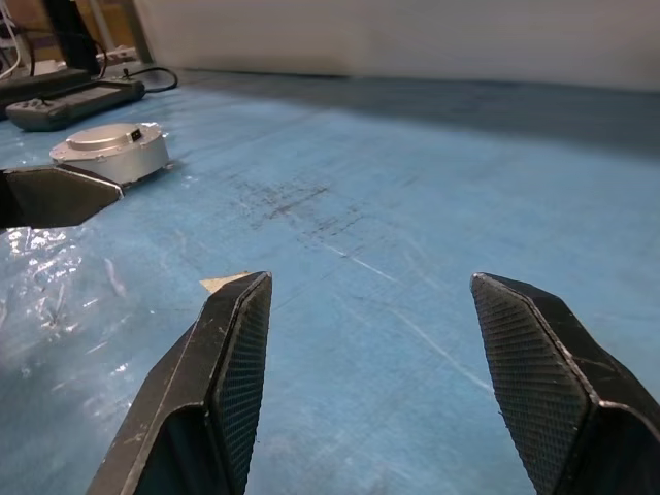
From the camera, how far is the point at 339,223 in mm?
257

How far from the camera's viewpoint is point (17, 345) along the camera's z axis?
0.648ft

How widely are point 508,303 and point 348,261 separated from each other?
0.136 m

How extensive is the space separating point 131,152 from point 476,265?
0.940 feet

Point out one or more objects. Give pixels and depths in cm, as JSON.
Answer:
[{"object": "lid", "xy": [104, 142], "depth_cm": 32.9}]

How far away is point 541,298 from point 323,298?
12.6 cm

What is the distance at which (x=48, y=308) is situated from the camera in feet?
0.723

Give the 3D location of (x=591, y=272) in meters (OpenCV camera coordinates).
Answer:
(0.121, 0.011, 0.187)

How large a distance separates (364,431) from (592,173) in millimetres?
235

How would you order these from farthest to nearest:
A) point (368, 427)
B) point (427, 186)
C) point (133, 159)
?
point (133, 159) > point (427, 186) > point (368, 427)

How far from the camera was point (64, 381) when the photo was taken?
174mm

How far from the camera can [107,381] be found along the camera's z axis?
6.71 inches

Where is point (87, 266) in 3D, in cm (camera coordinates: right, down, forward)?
(-15.2, 1.1, 25.2)

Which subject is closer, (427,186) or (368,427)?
(368,427)

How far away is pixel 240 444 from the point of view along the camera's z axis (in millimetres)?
71

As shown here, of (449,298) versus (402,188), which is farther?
(402,188)

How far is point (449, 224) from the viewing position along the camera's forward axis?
0.238m

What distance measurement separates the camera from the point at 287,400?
15.1 centimetres
